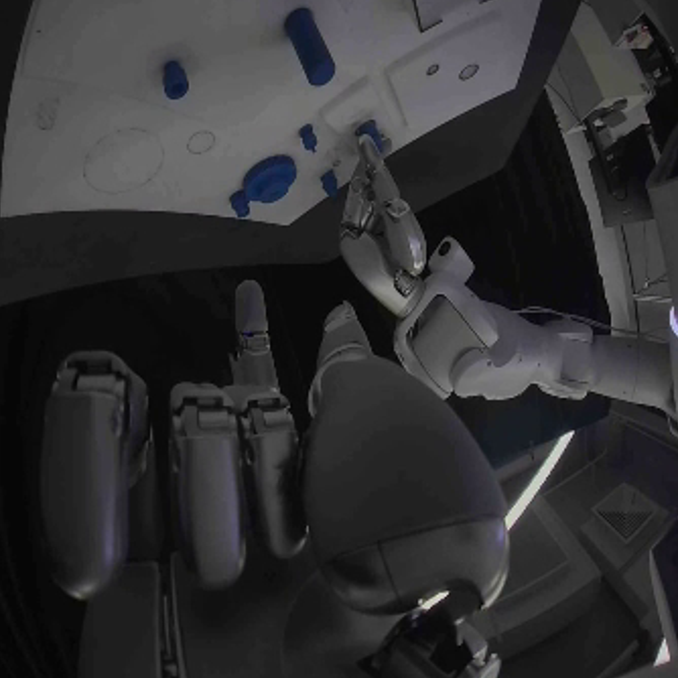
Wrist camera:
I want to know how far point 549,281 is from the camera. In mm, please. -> 1198 millimetres
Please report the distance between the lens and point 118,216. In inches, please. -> 7.7 inches
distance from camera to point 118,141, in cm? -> 12.8 centimetres
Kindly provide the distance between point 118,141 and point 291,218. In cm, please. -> 30.4 centimetres
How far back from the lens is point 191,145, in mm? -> 177 millimetres
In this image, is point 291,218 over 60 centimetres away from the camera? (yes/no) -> no
